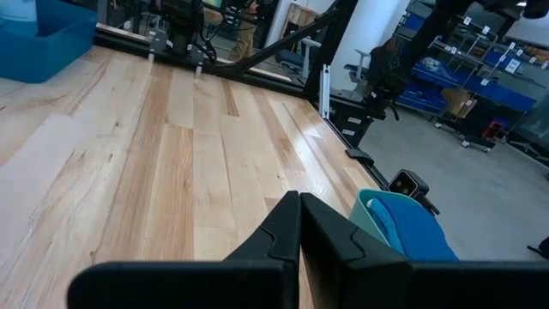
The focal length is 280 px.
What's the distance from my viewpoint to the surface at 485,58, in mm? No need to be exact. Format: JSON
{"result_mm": 4437}
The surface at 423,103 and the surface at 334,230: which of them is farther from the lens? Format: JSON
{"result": "surface at 423,103"}
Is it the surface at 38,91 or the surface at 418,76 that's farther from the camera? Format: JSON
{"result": "surface at 418,76"}
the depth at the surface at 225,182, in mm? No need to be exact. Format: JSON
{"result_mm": 359}
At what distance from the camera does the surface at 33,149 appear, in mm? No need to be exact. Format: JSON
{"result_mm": 291}
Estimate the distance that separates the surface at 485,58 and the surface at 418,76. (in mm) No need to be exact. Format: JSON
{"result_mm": 1060}
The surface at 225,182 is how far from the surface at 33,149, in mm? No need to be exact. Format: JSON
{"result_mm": 207}
